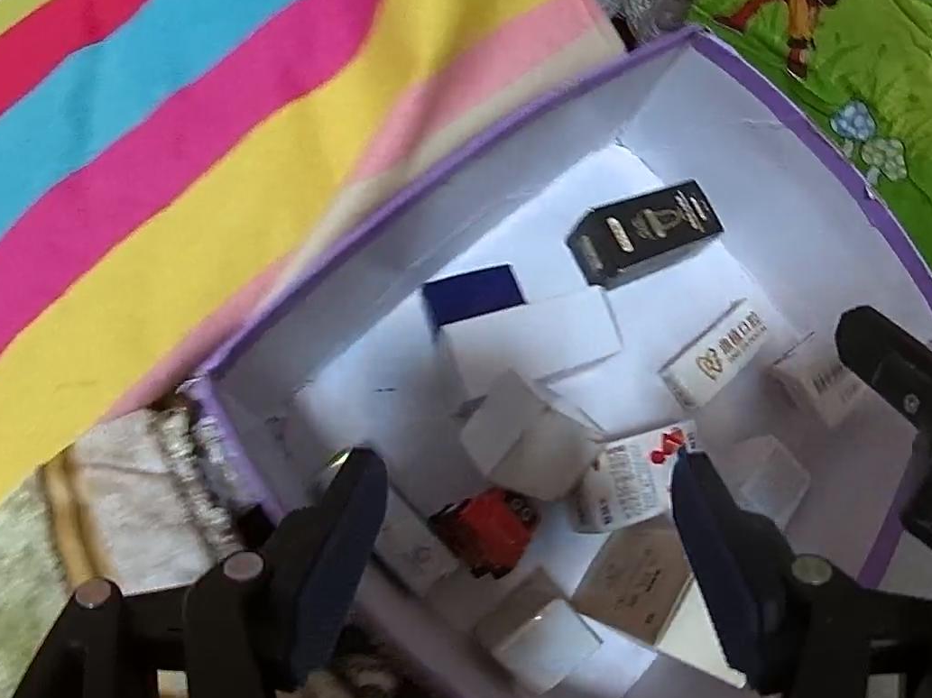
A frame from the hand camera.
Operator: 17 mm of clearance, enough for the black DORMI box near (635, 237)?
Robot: No.
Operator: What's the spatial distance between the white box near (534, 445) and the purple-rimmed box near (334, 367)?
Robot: Roughly 111 mm.
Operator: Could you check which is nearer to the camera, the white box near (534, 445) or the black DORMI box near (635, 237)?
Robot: The white box.
